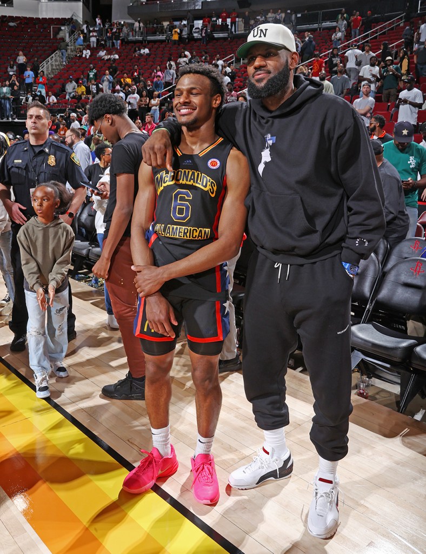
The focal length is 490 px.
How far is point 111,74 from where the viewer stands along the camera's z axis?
59.1ft

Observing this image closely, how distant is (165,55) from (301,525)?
69.9 ft

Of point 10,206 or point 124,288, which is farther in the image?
point 10,206

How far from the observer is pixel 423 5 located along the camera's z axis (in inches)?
631

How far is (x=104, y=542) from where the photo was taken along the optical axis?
6.51 ft

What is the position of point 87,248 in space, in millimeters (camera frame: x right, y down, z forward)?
(-1397, -316, 5473)

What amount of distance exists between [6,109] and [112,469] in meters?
15.5

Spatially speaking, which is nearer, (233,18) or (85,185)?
(85,185)

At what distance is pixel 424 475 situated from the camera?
94.6 inches

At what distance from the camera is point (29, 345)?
3178 millimetres

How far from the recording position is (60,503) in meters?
2.19

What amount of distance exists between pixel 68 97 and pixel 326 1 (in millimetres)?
10936

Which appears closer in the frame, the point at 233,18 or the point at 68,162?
the point at 68,162

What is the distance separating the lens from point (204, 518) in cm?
211

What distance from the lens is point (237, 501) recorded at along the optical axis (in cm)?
222

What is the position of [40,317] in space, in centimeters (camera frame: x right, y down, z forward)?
(-110, 26, 313)

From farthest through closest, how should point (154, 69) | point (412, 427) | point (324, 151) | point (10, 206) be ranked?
point (154, 69)
point (10, 206)
point (412, 427)
point (324, 151)

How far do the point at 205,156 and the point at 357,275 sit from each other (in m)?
1.95

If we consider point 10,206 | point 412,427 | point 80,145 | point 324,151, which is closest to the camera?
point 324,151

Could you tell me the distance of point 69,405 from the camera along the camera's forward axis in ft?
9.97

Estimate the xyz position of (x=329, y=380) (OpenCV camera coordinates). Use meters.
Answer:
(0.46, 0.41, 1.94)

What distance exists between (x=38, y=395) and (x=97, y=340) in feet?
3.25

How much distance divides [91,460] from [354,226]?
1.73m
